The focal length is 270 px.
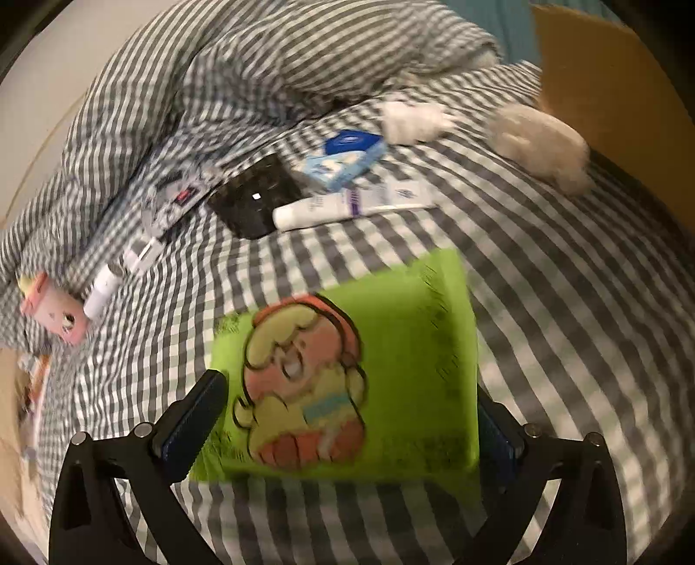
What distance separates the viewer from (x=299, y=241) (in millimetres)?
185

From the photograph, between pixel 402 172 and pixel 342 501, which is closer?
pixel 342 501

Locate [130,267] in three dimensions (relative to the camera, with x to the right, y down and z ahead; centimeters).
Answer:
(-29.2, -4.2, 29.4)

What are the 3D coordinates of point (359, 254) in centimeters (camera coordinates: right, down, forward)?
(1.3, -2.6, 15.9)

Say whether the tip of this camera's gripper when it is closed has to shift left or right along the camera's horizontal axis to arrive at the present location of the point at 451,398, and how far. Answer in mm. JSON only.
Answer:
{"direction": "right", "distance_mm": 35}

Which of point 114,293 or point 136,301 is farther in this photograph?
point 114,293

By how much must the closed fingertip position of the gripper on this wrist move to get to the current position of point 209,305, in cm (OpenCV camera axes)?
(-9.6, -2.9, 5.4)

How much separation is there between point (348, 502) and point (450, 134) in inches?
11.02

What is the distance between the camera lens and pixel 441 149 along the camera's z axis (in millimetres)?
196

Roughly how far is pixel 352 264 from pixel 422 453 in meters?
0.110

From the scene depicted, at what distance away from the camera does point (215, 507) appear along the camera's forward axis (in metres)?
0.097

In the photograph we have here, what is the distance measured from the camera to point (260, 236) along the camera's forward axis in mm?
215

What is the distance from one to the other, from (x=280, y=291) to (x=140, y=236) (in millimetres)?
307

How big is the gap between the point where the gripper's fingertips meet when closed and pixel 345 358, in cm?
4.5

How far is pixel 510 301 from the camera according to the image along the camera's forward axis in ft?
0.362

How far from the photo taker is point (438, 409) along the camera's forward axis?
0.241ft

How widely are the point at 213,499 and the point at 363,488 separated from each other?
0.083m

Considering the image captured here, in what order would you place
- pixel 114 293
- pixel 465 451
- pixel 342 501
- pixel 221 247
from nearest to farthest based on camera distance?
pixel 465 451, pixel 342 501, pixel 221 247, pixel 114 293

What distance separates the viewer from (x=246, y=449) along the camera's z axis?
0.089 metres

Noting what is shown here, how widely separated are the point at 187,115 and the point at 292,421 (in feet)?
1.433

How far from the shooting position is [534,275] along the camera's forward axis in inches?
4.34

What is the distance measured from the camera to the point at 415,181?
0.180 m

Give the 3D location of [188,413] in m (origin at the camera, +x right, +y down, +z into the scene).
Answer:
(-0.050, 0.039, 0.074)

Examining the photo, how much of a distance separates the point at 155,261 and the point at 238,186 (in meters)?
0.184

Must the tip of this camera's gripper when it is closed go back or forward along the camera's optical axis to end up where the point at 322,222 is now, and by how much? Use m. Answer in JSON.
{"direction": "forward", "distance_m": 0.056}

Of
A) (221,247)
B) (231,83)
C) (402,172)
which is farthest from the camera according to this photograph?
(231,83)

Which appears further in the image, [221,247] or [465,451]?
[221,247]
